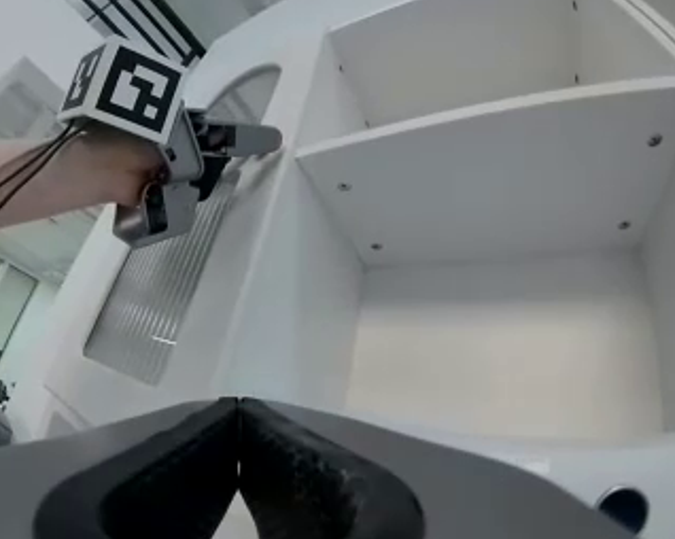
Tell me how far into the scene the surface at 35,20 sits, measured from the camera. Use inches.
31.7 in.
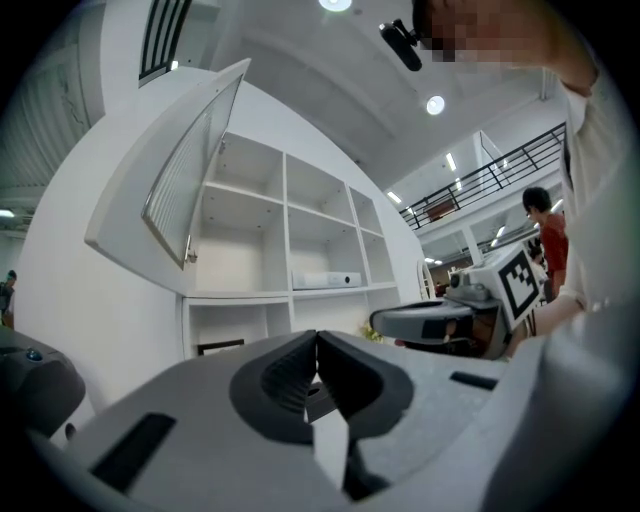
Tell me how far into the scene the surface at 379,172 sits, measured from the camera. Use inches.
197.9 in.
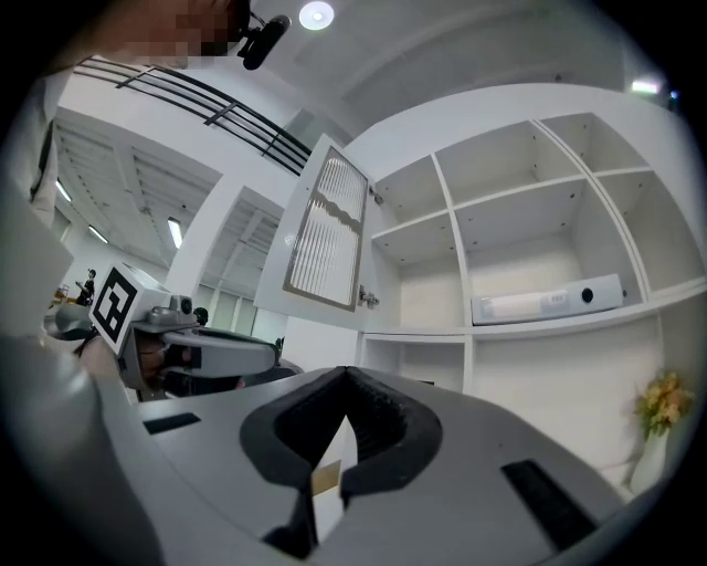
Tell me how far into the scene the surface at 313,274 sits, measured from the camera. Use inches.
14.9 in.
